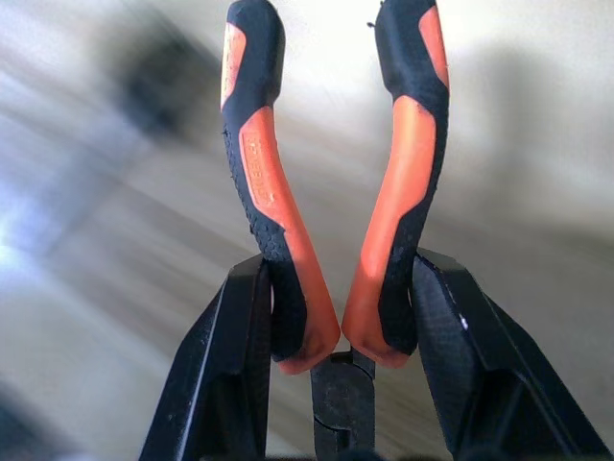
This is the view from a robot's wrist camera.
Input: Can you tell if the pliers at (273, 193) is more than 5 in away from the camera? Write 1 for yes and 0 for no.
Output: 0
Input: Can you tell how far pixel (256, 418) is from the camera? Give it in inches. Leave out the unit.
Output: 2.7
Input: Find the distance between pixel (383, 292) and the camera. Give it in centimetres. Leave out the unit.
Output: 8.3
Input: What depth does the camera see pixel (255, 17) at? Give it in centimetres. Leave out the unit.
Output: 8.6
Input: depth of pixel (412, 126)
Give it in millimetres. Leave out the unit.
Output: 79
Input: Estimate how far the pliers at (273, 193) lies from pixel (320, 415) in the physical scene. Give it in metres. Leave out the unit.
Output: 0.058
